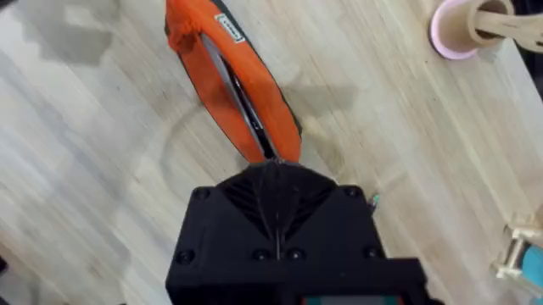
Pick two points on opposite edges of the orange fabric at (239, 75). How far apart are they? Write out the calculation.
True size: about 8.1 cm
Endpoints: (202, 101), (260, 61)
Apparent size = sqrt((260 - 202)^2 + (101 - 61)^2) = 70 px
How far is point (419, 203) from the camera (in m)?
0.461
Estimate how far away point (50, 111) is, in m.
0.374
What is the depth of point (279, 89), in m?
0.394
